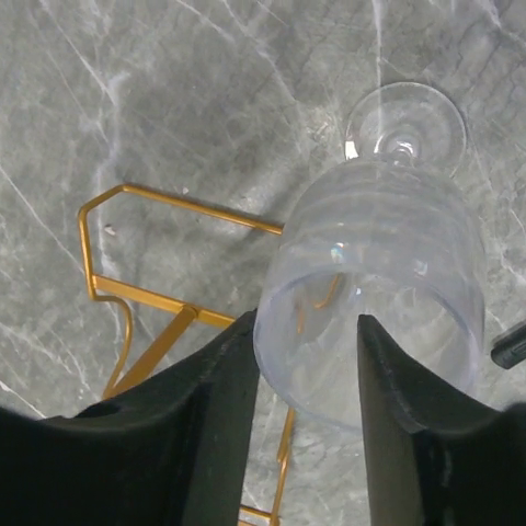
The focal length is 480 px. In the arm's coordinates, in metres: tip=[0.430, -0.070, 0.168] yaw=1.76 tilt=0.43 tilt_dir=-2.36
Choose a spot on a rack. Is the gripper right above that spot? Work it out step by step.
Rack: at (149, 297)
Spot straight below the gripper: (383, 165)
Gap right in the picture ≈ -0.143 m
Gap up in the picture ≈ -0.085 m
Picture right, in the arm's axes = (cos(yaw), sin(yaw)) = (cos(1.76), sin(1.76)) = (-0.188, 0.982)
Picture up, in the arm's axes = (-sin(yaw), cos(yaw)) = (-0.982, -0.188)
Move = gap right × picture right + gap up × picture up = -0.143 × (-0.188, 0.982) + (-0.085) × (-0.982, -0.188) = (0.110, -0.124) m
Target = tip + move = (0.430, -0.070) + (0.110, -0.124) = (0.540, -0.194) m
Distance to move = √(0.110² + (-0.124)²) = 0.166 m
Lined up (within 0.02 m)? 0.166 ≥ 0.02, so no
